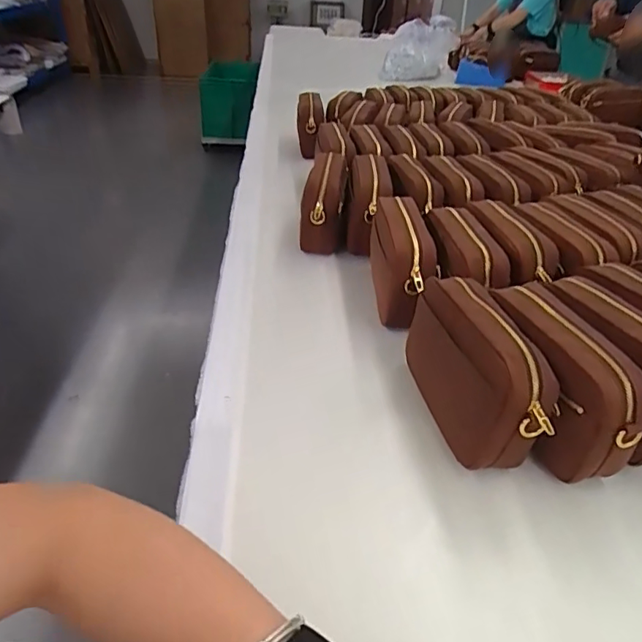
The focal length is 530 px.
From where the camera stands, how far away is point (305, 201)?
0.813 metres

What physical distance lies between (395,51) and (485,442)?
2.058m

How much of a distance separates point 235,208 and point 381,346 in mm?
544

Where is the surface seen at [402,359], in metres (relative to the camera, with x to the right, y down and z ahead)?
(0.099, 0.046, 0.643)

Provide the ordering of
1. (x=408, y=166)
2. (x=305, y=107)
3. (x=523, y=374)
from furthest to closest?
(x=305, y=107), (x=408, y=166), (x=523, y=374)

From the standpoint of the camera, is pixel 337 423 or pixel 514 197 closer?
pixel 337 423

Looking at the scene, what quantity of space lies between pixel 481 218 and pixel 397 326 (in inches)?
6.98

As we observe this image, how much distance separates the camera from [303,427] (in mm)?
658

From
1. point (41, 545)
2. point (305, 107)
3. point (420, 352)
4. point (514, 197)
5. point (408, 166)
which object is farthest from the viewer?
point (305, 107)

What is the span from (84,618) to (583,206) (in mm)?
776

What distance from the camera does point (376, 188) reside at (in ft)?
2.653

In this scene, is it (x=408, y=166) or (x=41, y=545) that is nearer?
(x=41, y=545)

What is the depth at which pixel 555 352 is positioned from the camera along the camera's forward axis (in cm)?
47.5

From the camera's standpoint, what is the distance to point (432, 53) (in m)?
2.200

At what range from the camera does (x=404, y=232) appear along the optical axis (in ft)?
2.157

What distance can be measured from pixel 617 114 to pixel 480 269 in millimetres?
1266

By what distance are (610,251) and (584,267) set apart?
7.2 centimetres

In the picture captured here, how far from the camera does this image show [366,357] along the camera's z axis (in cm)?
67.6

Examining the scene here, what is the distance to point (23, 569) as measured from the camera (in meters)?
0.264

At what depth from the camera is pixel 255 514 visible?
1.942 ft

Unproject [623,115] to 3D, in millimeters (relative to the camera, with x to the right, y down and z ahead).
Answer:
(871, -591, 1536)

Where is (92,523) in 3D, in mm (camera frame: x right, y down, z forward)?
(-124, 110, 286)

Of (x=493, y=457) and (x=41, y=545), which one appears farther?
(x=493, y=457)
